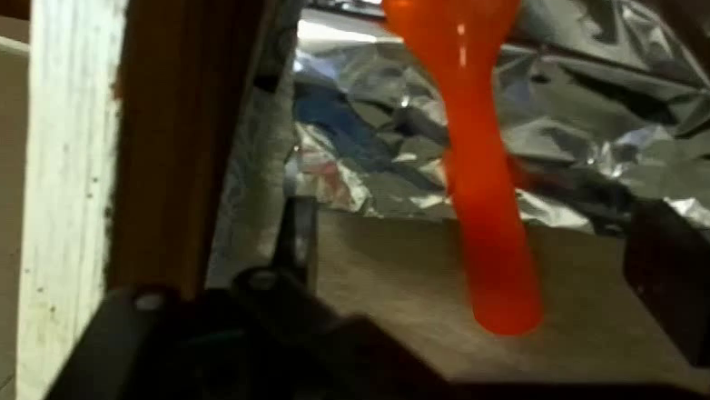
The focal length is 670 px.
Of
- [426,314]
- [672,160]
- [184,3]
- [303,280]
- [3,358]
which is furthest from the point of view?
[3,358]

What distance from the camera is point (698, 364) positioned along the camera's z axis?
0.450ft

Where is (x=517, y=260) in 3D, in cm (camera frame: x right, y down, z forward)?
(4.8, 1.8, 20.1)

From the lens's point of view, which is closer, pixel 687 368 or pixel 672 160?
pixel 672 160

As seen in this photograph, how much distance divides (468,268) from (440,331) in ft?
0.111

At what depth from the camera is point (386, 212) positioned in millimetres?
197

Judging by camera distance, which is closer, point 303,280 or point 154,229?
point 303,280

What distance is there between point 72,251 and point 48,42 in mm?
46

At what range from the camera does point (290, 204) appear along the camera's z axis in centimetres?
15.3

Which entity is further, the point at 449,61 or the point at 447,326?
the point at 447,326

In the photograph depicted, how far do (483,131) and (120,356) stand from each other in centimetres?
10.8

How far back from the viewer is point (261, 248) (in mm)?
230

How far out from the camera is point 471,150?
0.176m

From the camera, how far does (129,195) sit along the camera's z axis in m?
0.149

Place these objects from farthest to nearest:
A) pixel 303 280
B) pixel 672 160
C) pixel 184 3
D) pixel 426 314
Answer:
pixel 426 314
pixel 672 160
pixel 184 3
pixel 303 280

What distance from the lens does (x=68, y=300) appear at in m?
0.151

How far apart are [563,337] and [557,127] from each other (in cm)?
8.4

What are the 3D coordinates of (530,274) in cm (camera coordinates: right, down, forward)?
(5.4, 2.2, 20.7)

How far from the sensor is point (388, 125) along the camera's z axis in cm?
17.9

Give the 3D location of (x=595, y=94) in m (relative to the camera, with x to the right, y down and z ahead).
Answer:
(0.060, -0.027, 0.167)

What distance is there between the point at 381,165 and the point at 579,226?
0.205ft

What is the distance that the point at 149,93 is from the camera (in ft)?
0.478

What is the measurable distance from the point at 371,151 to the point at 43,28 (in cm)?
9.0
